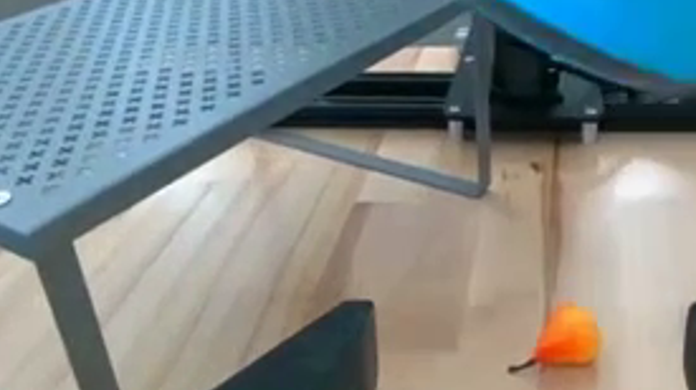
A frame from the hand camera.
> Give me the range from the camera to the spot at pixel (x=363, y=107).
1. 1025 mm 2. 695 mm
2
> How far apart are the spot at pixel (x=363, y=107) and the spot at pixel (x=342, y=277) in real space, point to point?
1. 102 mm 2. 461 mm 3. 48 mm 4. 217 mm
4
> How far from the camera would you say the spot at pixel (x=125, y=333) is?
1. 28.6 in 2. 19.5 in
2
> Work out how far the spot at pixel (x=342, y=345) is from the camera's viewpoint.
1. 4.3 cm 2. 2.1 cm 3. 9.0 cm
3
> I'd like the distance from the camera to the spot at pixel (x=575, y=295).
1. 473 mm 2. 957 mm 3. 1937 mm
1
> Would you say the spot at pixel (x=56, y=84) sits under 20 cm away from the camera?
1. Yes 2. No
2
